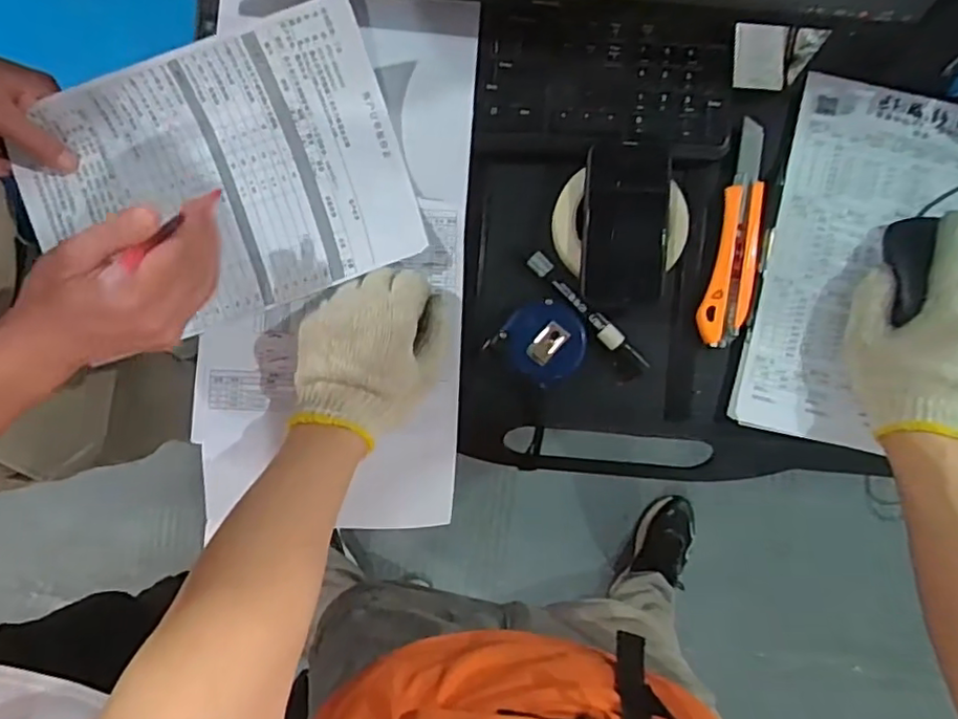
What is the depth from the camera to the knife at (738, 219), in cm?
53.0
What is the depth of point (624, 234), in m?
0.52
